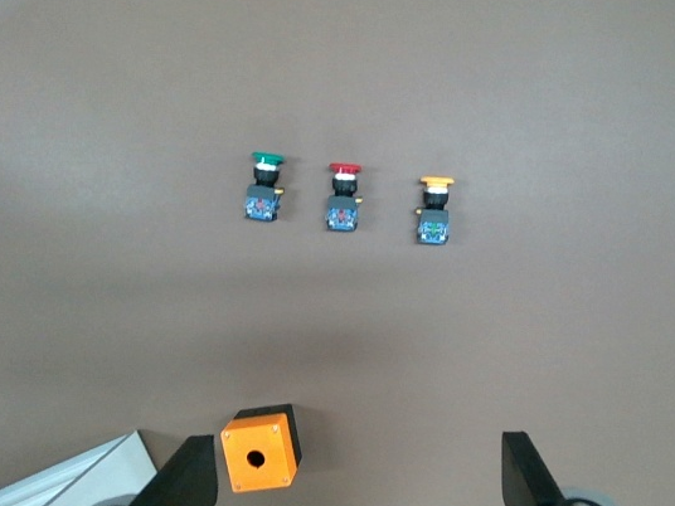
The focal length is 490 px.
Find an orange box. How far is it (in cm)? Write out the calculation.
Pixel: (258, 448)
Opposite edges: (255, 411), (265, 489)
Apparent size = √((265 - 255)² + (489 - 411)²) = 79 px
Physical size ≈ 9.2 cm
Distance = focal length × physical size / apparent size = 490 × 9.2 / 79 = 57.1 cm
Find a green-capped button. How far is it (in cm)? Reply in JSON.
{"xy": [265, 186], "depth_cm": 56.6}
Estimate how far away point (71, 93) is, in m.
0.589
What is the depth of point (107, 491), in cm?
53.7
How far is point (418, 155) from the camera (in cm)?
57.9
